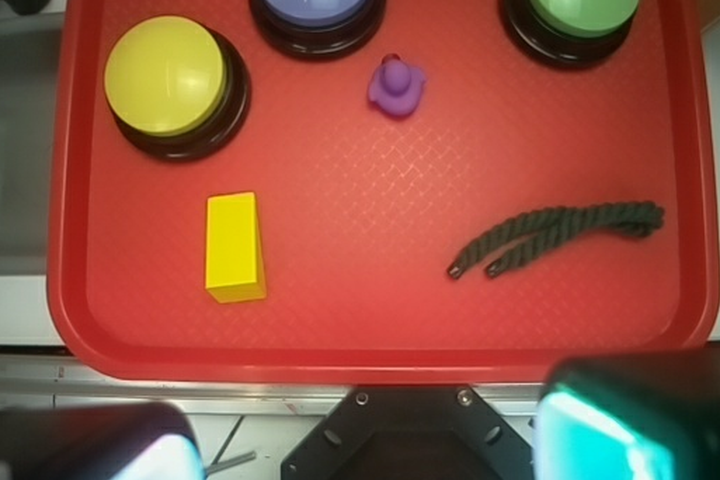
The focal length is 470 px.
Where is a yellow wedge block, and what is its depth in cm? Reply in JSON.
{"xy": [236, 249], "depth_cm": 26.1}
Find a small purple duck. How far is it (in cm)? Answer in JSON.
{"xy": [397, 86], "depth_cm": 27.2}
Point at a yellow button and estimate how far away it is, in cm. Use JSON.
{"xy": [166, 77], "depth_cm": 24.7}
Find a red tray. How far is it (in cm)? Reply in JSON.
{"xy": [371, 329], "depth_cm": 27.9}
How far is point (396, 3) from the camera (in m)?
0.29
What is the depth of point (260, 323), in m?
0.28
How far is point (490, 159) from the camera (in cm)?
28.8
